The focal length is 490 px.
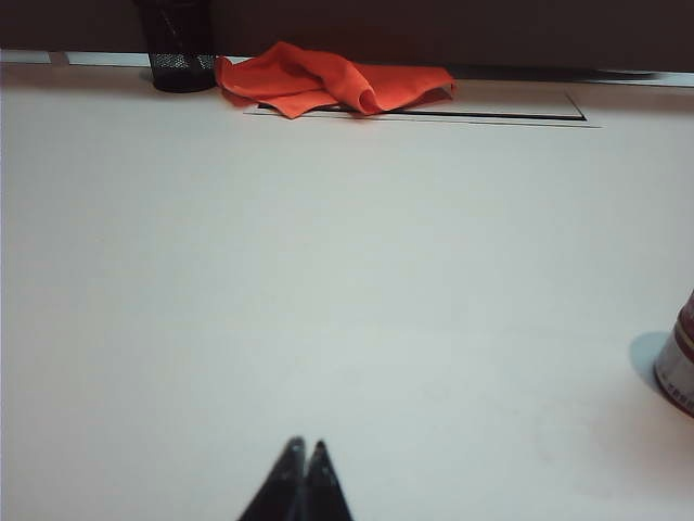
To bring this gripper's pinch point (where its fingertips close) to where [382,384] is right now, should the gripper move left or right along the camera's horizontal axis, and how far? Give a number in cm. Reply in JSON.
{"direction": "right", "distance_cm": 2.3}

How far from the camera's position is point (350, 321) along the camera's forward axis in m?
0.299

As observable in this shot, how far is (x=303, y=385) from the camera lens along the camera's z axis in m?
0.261

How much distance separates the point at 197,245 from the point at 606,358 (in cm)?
27.7

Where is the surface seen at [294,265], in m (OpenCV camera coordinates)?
(-0.043, 0.002, 0.343)

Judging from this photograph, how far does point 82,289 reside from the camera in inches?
12.64

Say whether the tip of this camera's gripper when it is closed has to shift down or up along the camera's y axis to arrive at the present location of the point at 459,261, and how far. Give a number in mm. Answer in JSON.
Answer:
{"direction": "up", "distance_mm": 38}

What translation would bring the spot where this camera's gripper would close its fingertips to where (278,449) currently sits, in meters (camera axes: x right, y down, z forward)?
(-0.027, 0.050, 0.137)

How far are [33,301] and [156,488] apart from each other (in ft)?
0.552

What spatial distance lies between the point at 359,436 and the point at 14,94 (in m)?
0.634

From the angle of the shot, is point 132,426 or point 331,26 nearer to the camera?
point 132,426

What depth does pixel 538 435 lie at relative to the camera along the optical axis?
0.238m

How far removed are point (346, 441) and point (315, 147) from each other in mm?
331

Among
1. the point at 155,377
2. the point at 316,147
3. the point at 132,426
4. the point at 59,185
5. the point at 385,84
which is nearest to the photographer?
the point at 132,426

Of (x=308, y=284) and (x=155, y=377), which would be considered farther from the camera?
(x=308, y=284)

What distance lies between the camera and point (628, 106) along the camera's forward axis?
591mm

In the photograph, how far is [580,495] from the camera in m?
0.215

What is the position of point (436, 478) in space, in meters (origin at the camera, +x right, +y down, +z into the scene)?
(0.036, 0.097, 0.221)

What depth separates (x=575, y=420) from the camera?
0.245 m

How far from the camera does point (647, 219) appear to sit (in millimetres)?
393

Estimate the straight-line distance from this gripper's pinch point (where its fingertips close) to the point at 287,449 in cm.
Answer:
14.8

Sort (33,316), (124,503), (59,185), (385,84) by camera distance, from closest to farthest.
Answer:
(124,503)
(33,316)
(59,185)
(385,84)

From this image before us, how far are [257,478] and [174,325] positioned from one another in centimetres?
11.5

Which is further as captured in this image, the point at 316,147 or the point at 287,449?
the point at 316,147

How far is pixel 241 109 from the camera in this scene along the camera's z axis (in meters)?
0.577

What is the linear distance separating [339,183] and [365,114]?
0.533 ft

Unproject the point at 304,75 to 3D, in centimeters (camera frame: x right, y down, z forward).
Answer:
(-6.6, -23.6, 62.5)
